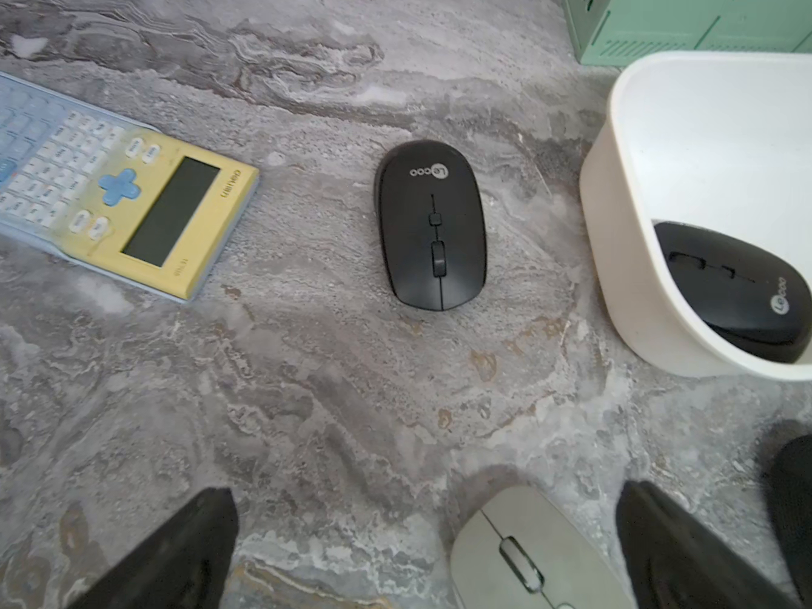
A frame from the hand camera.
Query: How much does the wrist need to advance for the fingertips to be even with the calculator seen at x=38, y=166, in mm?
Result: About 150 millimeters
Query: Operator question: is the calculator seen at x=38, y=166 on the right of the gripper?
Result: No
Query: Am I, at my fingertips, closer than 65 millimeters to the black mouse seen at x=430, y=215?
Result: No
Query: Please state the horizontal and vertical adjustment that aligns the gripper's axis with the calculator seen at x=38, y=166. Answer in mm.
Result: Left: 202 millimeters, up: 36 millimeters
